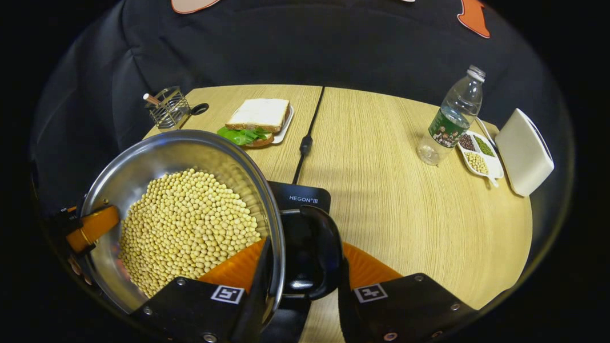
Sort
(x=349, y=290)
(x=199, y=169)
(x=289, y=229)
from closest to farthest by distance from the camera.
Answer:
(x=349, y=290), (x=289, y=229), (x=199, y=169)

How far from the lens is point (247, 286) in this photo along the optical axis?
70 mm

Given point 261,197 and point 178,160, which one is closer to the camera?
point 261,197

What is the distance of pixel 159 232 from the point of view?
0.480 feet

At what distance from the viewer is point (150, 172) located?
6.66 inches

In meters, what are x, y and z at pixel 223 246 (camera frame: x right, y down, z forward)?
(-0.071, 0.076, 0.143)

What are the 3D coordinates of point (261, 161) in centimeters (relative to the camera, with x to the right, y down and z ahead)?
(-6.7, -1.8, 29.2)

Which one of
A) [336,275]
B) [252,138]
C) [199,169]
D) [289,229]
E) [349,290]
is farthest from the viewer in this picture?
[252,138]

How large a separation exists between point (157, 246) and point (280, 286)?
15.0 centimetres

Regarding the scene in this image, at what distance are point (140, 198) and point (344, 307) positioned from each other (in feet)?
0.822

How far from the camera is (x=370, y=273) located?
80 mm

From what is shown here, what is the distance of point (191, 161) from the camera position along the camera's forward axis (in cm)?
17.6

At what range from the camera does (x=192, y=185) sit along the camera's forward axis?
0.588 ft

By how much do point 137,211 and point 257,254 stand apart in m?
0.180

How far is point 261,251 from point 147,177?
18.4cm

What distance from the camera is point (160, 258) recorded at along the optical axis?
0.421 feet

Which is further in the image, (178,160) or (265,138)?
(265,138)

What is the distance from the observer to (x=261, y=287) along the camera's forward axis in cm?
7.5

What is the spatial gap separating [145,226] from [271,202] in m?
0.169

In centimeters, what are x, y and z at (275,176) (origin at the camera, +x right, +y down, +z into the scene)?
(-4.4, 0.8, 27.5)

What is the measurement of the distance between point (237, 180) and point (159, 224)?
112 millimetres

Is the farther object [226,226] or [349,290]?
[226,226]

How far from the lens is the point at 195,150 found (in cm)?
16.3
